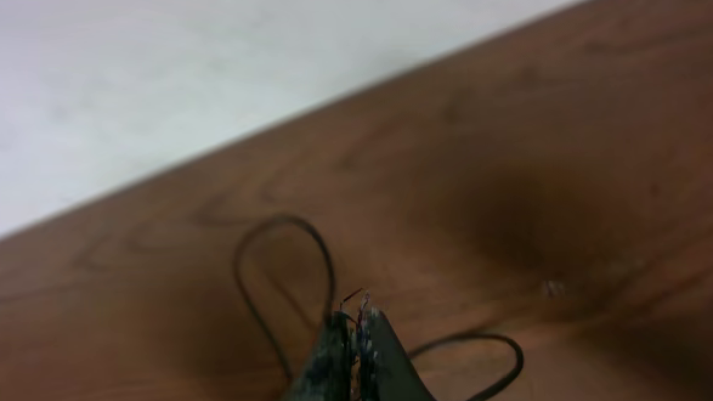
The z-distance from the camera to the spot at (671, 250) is 0.326 meters.
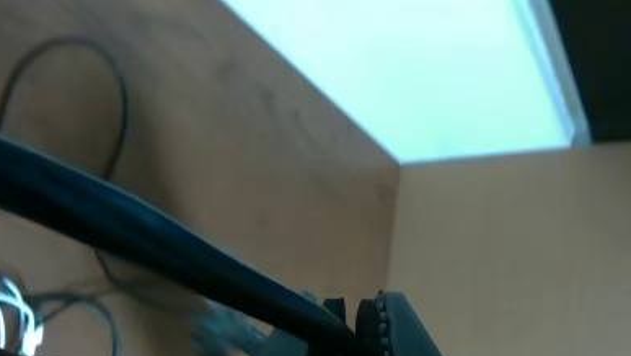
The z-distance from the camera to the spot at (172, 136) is 0.626 meters.
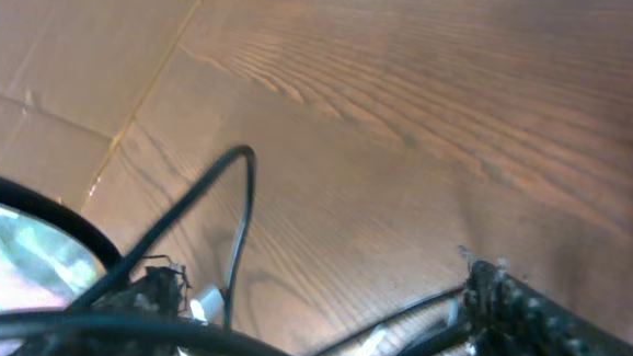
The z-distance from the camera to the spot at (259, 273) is 0.409 meters.
